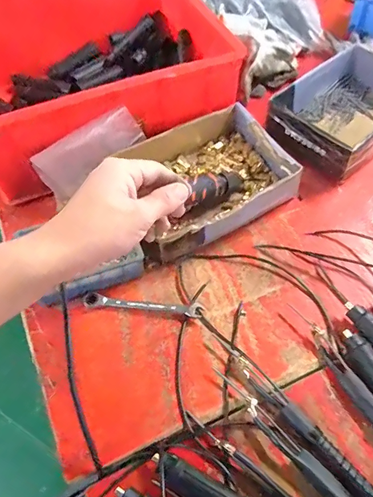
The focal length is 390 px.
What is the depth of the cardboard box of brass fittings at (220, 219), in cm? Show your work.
Edge pixels: (142, 244), (301, 175)
Actual size parallel to the image plane ≈ 25.8 cm
Size in pixels = √((301 − 142)² + (244 − 175)²) = 173 px
Depth = focal length × actual size / size in pixels = 390 × 25.8 / 173 = 58.2 cm
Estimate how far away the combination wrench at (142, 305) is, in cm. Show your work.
Edge pixels: (82, 299), (202, 311)
Actual size parallel to the image plane ≈ 15.5 cm
Size in pixels = √((202 − 82)² + (311 − 299)²) = 121 px
Depth = focal length × actual size / size in pixels = 390 × 15.5 / 121 = 50.0 cm
